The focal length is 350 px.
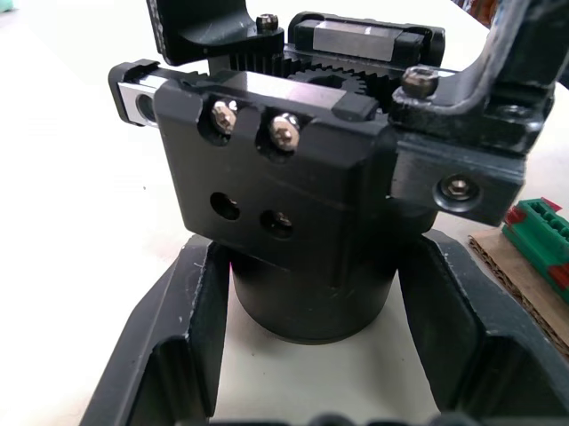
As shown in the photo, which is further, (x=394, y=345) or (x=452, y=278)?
(x=394, y=345)

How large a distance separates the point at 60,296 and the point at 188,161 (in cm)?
7.1

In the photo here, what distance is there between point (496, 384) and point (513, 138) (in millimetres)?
41

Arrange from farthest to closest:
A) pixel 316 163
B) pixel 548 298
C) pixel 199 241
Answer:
pixel 548 298, pixel 199 241, pixel 316 163

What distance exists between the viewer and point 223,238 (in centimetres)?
6.8

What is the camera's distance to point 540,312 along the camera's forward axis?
9.7 cm

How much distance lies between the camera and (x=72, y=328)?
0.09m

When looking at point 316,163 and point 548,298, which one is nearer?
point 316,163

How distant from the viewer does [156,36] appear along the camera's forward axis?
0.241ft

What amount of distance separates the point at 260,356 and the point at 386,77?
0.242ft

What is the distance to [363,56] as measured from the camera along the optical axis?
0.07m

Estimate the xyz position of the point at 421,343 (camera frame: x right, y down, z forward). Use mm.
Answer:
(29, 28, 73)

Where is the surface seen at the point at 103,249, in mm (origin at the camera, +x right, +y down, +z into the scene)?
(-59, 12, 113)

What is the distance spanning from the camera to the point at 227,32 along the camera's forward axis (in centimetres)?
7.7

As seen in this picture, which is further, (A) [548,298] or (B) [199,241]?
(A) [548,298]

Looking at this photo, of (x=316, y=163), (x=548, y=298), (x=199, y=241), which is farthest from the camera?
(x=548, y=298)

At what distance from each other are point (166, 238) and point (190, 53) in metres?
0.06

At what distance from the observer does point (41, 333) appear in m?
0.09

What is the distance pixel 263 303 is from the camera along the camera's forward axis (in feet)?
0.28

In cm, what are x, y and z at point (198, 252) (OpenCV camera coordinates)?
(-1.8, 0.8, 7.1)

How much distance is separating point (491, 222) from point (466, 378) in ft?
0.09

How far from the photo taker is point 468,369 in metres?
0.06

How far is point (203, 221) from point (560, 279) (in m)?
0.10
